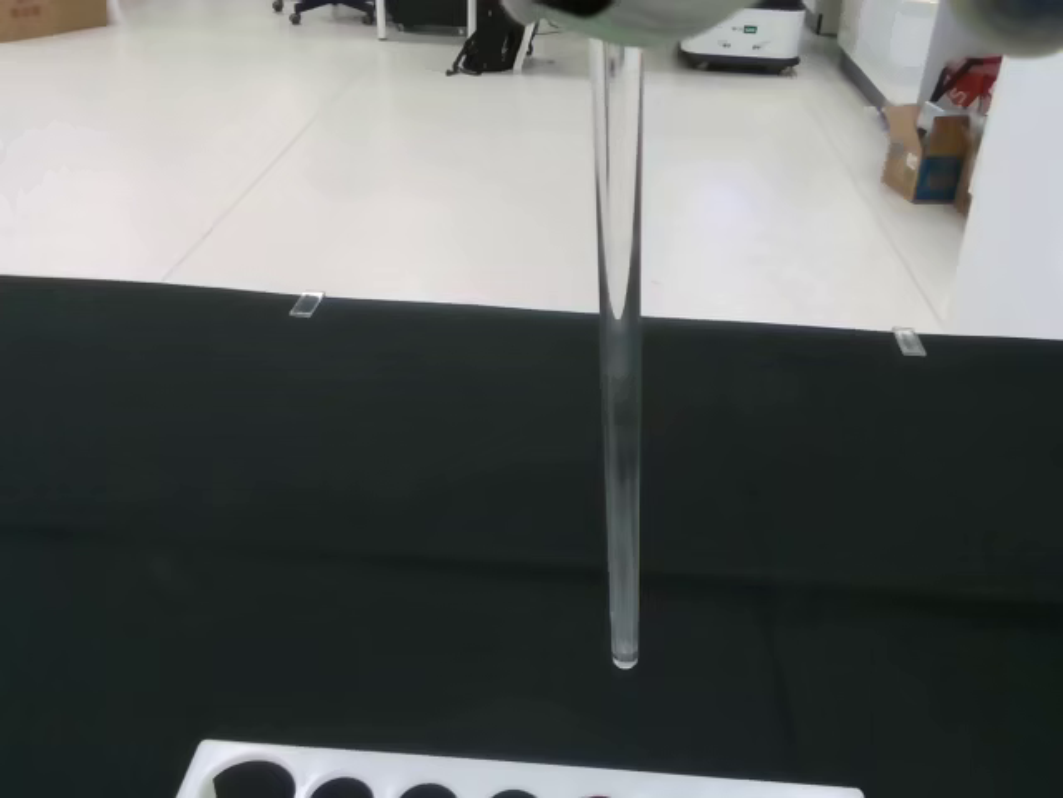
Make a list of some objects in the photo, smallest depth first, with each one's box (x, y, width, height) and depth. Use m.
- clear plastic clip: [892, 328, 35, 29], 0.854 m
- clear plastic clip: [289, 293, 37, 26], 0.869 m
- cardboard box: [882, 105, 88, 98], 3.360 m
- black backpack: [447, 0, 78, 76], 4.345 m
- white mobile robot: [679, 0, 125, 73], 4.625 m

